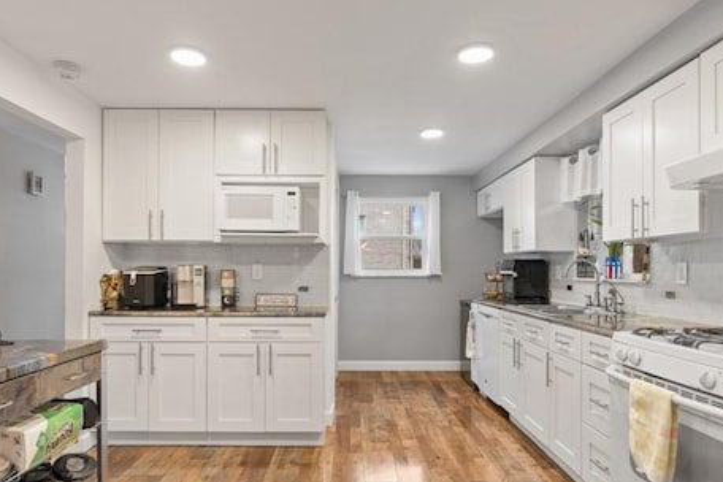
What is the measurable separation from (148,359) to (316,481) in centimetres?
141

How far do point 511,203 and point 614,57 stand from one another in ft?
7.04

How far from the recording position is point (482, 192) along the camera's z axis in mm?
5862

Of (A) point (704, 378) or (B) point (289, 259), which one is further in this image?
(B) point (289, 259)

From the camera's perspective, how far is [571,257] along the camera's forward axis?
446 cm

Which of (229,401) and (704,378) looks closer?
(704,378)

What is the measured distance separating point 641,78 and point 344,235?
12.4ft

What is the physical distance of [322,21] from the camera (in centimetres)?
240

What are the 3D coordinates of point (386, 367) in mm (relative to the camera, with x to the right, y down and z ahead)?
(288, 1496, 6011)

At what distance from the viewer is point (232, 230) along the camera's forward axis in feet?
11.9

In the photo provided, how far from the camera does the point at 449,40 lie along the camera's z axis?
2601mm

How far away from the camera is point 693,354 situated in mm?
1703

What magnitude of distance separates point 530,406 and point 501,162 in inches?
100.0

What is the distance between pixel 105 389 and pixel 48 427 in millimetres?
501

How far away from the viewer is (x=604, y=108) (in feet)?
10.2

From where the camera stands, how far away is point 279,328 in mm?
3423

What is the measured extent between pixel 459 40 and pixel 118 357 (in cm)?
286

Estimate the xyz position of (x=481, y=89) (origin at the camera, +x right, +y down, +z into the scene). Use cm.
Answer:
(74, -93, 329)

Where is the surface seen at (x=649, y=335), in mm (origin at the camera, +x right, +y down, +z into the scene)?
(1153, 382, 2068)

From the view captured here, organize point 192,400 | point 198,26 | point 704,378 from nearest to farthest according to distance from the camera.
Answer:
1. point 704,378
2. point 198,26
3. point 192,400

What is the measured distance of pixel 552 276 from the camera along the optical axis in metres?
4.78

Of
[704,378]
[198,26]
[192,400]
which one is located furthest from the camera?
[192,400]

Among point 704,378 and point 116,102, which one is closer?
point 704,378
